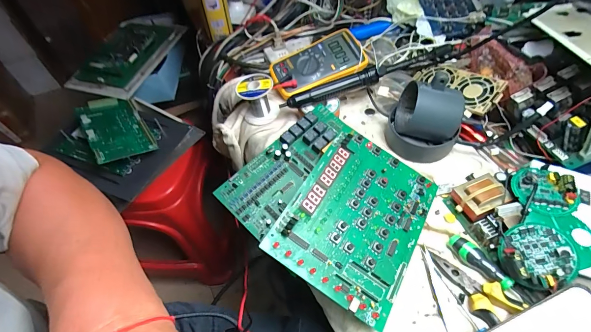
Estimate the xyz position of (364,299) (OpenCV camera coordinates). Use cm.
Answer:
(7.5, 14.6, 34.0)

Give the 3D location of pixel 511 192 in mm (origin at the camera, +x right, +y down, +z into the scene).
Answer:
(276, 34, 399)

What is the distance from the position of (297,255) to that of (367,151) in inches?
7.02

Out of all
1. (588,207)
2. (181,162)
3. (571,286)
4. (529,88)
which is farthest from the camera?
(181,162)

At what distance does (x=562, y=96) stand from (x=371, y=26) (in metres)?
0.352

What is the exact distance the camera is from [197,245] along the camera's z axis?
87.3cm

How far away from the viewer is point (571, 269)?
32.8 centimetres

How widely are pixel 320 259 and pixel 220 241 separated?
24.66 inches

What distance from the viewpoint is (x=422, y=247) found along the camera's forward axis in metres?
0.404

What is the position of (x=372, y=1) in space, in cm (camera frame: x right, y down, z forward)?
(16.9, -36.0, 68.0)

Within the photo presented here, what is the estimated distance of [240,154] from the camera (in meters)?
0.581

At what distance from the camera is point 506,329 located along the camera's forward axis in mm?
312

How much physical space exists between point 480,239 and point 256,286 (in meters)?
0.776

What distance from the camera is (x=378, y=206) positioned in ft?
1.308

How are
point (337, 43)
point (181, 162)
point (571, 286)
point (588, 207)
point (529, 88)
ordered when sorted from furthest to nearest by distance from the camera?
point (181, 162), point (337, 43), point (529, 88), point (588, 207), point (571, 286)

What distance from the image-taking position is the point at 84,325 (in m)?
0.176

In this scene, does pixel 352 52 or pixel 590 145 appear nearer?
pixel 590 145

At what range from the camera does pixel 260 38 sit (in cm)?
67.2

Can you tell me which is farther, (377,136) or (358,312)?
(377,136)

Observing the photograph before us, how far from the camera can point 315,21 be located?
26.44 inches

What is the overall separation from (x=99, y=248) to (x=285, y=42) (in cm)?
56.8

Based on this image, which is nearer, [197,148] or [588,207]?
[588,207]

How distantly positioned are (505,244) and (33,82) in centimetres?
199.9
